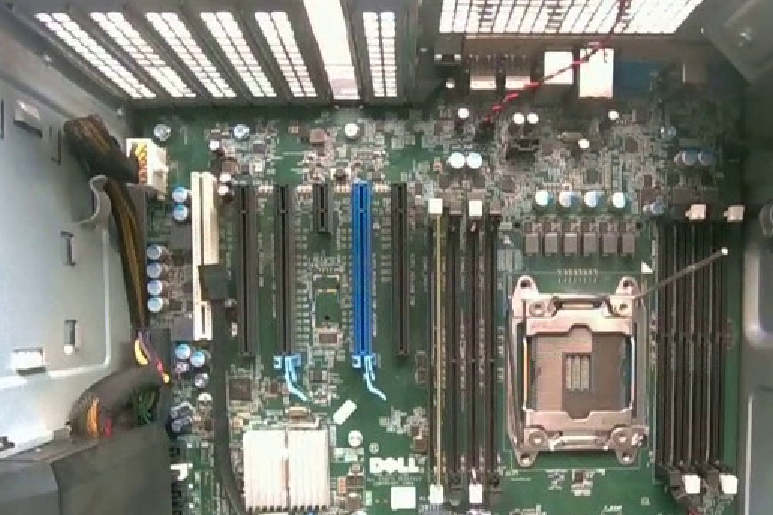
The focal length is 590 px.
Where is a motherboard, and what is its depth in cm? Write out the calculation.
Pixel: (454, 343)
Opposite edges: (176, 365), (734, 339)
Span in pixels = sqrt((734 - 176)**2 + (365 - 339)**2) = 559 px
Physical span ~ 30.4 cm
Distance = focal length * physical span / span in pixels = 590 * 30.4 / 559 = 32.1 cm
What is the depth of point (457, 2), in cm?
25.3
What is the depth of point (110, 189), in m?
0.28
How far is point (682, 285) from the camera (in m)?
0.32
